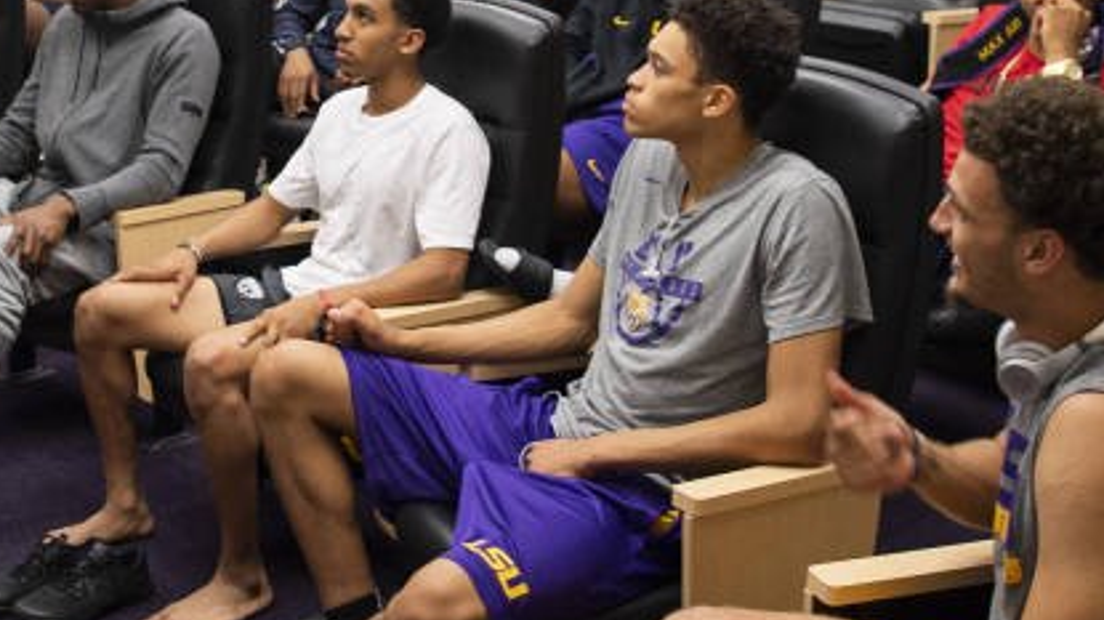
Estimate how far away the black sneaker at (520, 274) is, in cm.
287.1
